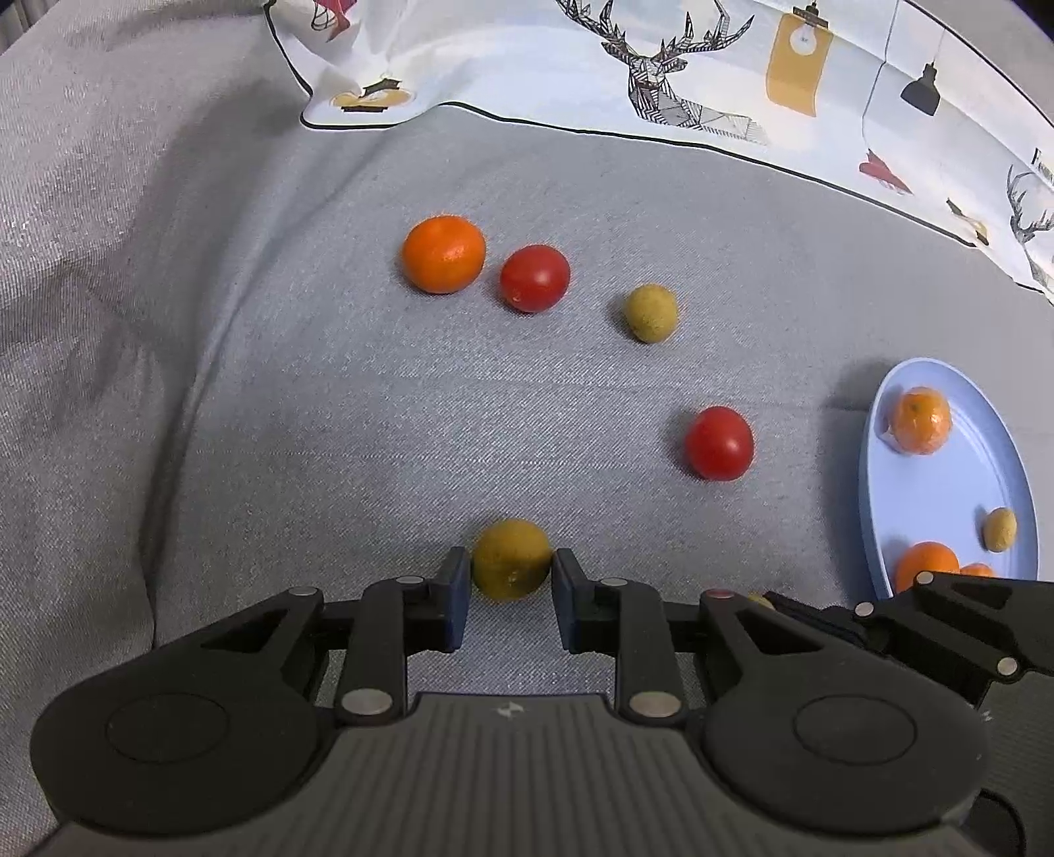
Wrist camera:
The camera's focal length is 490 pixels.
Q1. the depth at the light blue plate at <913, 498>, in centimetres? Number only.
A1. 21.0

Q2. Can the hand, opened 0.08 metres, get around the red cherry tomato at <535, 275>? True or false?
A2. True.

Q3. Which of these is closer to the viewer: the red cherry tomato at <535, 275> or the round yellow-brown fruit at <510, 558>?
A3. round yellow-brown fruit

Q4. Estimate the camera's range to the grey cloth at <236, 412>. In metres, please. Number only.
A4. 0.196

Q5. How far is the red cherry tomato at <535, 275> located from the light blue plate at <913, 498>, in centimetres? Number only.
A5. 24.2

